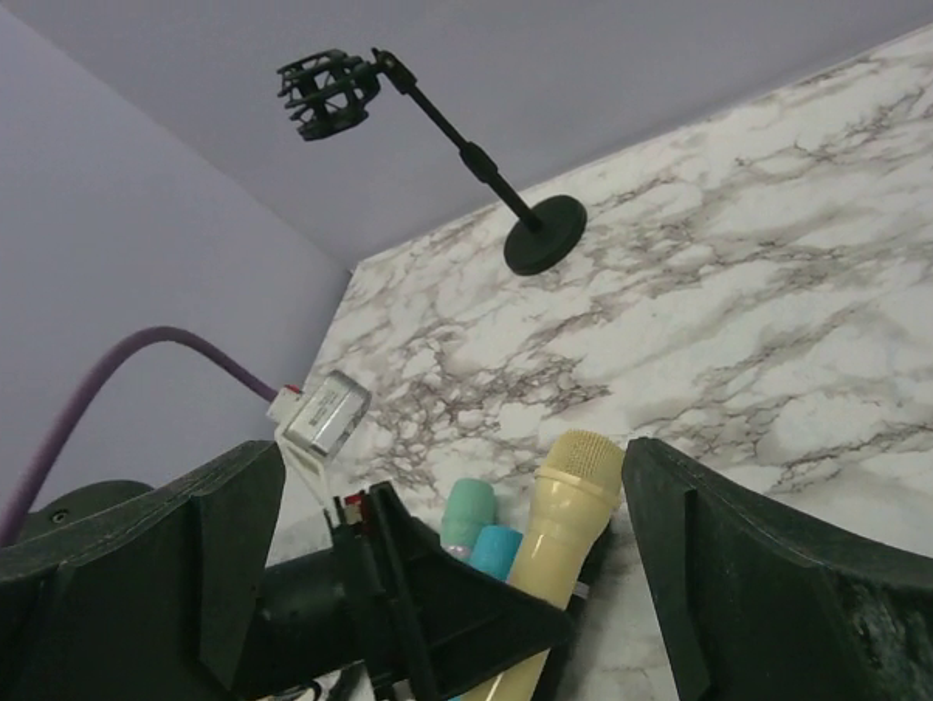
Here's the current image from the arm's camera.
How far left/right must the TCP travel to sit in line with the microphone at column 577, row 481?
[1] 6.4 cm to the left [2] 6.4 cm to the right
2
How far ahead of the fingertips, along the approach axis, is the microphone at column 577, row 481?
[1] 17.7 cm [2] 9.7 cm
2
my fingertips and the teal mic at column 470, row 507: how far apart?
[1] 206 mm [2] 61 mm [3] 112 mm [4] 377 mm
4
